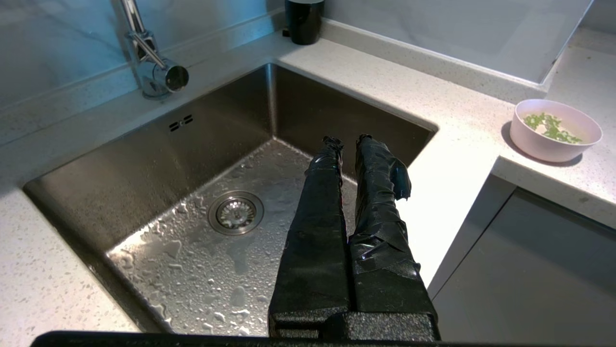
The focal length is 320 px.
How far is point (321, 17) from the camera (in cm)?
74.5
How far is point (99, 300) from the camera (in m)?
0.324
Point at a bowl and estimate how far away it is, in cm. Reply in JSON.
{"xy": [542, 147], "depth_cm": 45.8}
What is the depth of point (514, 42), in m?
0.545
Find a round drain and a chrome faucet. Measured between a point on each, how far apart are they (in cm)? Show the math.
Round drain: at (236, 208), depth: about 65.7 cm
Chrome faucet: at (163, 75), depth: about 48.7 cm
Gap in the image plane: about 23.6 cm
Depth gap = 65.7 - 48.7 = 17.0 cm
Distance = sqrt(gap in the image plane^2 + depth gap^2) = sqrt(23.6^2 + 17.0^2) = 29.1 cm
